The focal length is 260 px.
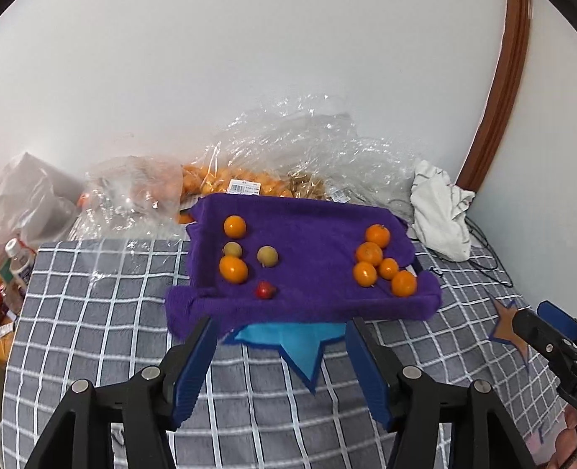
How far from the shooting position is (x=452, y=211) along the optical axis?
443 mm

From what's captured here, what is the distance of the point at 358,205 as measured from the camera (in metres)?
0.457

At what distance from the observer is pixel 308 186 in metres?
0.477

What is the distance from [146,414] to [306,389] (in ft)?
0.729

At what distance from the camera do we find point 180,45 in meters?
0.349

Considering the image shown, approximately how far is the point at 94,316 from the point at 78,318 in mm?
26

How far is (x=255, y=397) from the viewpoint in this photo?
217 mm

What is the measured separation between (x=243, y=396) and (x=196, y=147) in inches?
18.13

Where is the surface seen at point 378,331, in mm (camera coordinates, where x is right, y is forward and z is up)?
(118, 304, -124)

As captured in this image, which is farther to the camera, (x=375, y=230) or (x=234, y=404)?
(x=375, y=230)

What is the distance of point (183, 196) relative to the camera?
1.438 feet

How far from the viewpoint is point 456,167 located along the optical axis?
0.635m

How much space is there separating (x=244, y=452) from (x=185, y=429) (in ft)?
0.201

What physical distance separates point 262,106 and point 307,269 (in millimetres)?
296

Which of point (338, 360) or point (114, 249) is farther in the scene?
point (114, 249)

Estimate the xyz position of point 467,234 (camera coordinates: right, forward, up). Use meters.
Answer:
(0.381, 0.454, 0.008)

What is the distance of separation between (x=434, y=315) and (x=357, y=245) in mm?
171

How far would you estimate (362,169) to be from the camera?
1.698 feet

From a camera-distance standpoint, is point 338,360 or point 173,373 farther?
point 338,360

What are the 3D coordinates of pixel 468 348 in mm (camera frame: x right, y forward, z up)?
(273, 289, -163)

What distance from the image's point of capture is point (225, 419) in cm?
19.3

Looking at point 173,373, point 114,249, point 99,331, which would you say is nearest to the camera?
point 173,373

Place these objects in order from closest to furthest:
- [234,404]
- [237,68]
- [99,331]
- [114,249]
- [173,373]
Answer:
[173,373], [234,404], [99,331], [114,249], [237,68]
